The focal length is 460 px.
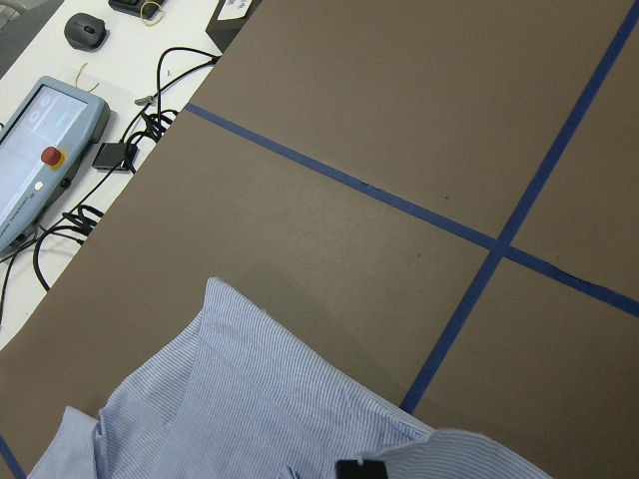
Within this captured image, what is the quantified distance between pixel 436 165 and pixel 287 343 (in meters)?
0.198

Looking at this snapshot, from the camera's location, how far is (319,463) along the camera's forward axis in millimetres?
336

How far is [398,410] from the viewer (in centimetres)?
32.8

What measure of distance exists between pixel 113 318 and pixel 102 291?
0.038 m

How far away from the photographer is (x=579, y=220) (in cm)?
33.9

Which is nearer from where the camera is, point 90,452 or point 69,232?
point 90,452

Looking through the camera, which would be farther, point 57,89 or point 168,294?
point 57,89

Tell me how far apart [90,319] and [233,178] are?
209 millimetres

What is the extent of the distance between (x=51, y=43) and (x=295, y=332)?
951mm

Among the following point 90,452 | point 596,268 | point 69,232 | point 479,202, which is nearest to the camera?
point 596,268

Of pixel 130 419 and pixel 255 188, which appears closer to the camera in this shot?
pixel 130 419

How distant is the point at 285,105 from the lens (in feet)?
1.636

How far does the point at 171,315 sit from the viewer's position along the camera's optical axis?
17.49 inches

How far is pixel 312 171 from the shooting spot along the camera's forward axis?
449 mm

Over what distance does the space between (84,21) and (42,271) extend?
0.513 metres

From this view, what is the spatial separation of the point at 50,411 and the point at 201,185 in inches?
10.57

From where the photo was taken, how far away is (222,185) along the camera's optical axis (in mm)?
486

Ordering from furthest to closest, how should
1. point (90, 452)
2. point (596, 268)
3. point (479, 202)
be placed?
1. point (90, 452)
2. point (479, 202)
3. point (596, 268)

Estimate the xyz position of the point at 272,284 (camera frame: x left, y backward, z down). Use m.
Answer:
(0.044, -0.416, 0.042)

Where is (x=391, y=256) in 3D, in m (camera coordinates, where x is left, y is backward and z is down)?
(-0.059, -0.383, 0.016)

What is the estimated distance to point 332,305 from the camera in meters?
0.385

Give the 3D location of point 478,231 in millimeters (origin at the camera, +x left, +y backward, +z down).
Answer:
(-124, -364, -6)

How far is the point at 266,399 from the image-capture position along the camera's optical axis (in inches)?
14.51
